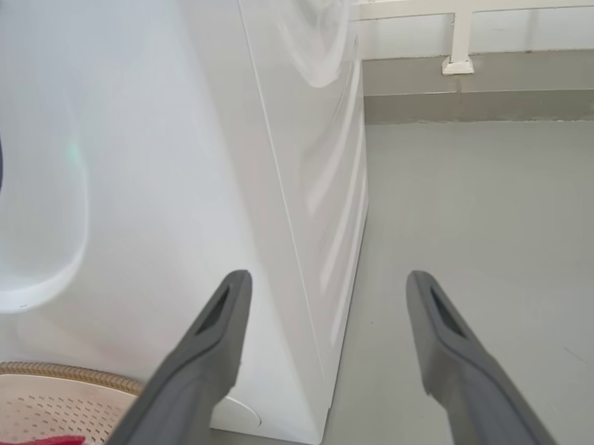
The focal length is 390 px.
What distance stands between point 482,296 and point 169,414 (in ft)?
1.754

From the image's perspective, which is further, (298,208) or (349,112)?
(349,112)

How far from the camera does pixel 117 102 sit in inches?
6.20

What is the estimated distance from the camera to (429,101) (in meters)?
0.867

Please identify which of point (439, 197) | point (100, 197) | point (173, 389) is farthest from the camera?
point (439, 197)

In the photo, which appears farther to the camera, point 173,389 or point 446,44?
point 446,44

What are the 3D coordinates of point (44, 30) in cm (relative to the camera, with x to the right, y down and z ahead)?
(-9.3, -7.1, 14.3)

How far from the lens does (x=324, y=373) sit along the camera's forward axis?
1.228ft

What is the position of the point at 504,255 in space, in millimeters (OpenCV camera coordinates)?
(309, 49, 567)

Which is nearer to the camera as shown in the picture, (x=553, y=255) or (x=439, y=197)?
(x=553, y=255)

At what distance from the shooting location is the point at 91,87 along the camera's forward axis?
0.156 meters

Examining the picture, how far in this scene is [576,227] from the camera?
58.7cm

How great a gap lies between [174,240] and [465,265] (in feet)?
1.558

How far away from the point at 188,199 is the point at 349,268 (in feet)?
1.113

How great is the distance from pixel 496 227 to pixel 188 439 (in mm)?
647

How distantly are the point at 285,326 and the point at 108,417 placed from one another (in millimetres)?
265

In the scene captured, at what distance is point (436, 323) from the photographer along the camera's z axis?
82 millimetres

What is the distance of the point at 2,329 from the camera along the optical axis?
355 mm

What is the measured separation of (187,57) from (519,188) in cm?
68.8

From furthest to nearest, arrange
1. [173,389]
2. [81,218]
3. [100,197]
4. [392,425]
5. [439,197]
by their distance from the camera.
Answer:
[439,197] > [392,425] > [81,218] > [100,197] > [173,389]

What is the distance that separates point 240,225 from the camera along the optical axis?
191mm

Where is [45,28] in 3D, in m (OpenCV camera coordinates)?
(-0.093, -0.072, 0.143)

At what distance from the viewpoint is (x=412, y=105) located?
882 mm
